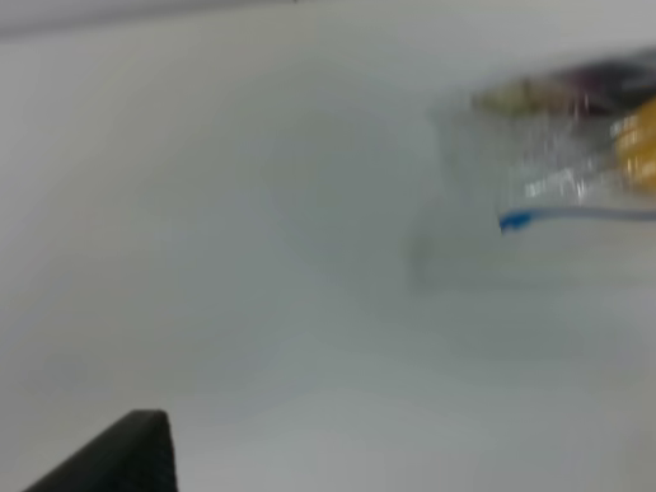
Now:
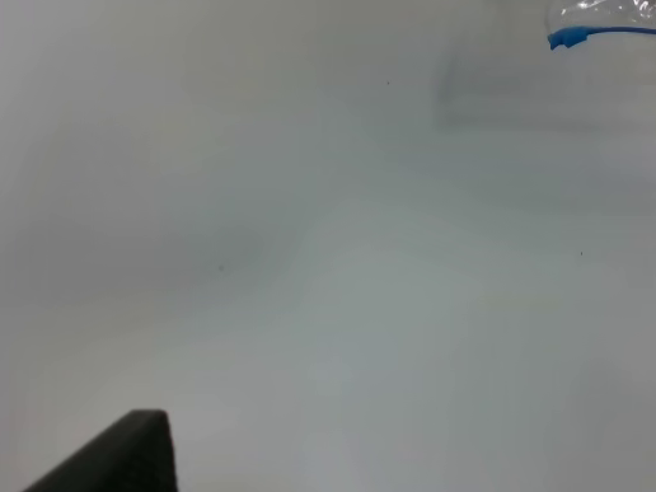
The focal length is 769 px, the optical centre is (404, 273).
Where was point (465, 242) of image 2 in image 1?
[437, 410]
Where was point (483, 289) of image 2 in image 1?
[455, 454]
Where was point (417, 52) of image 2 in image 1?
[387, 237]
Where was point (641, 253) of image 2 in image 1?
[594, 413]
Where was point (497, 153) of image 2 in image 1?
[461, 325]
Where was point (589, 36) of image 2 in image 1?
[533, 215]
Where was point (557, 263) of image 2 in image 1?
[520, 426]
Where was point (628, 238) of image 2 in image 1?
[582, 399]
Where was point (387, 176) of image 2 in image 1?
[364, 352]
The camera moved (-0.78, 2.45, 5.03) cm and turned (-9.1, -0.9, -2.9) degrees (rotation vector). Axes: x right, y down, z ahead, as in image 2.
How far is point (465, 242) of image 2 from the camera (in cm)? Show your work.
Match in image 1: (437, 410)
Lens distortion: small
Corrected for the turn = (437, 410) rotated by (9.1, 0.9, 2.9) degrees = (445, 288)
Parallax in y = 288 − 242 = 46 px
Pixels from centre = 288 − 273 = 15 px
Depth = (focal length × move down − pixels from centre × move ahead) ÷ parallax = (769 × 2.45 − 15 × 5.03) ÷ 46 = (1884.05 − 75.45) ÷ 46 = 1808.6 ÷ 46 = 39.3 cm
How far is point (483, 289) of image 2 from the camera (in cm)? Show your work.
Match in image 1: (455, 454)
Lens distortion: small
Corrected for the turn = (455, 454) rotated by (9.1, 0.9, 2.9) degrees = (460, 331)
Parallax in y = 331 − 289 = 42 px
Pixels from centre = 331 − 273 = 58 px
Depth = (focal length × move down − pixels from centre × move ahead) ÷ parallax = (769 × 2.45 − 58 × 5.03) ÷ 42 = (1884.05 − 291.74) ÷ 42 = 1592.31 ÷ 42 = 37.9 cm
